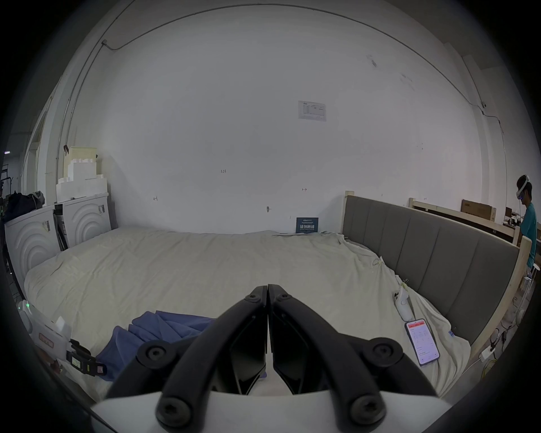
The distance from the camera to the point at 135,202 is 1.137 metres.
From the viewpoint of this photo, the point at 366,168 is 1.152 metres away.
Of the point at 145,198 and the point at 247,315, the camera is farther from the point at 145,198.
The camera is separated from the point at 399,126 by 1.057 metres.
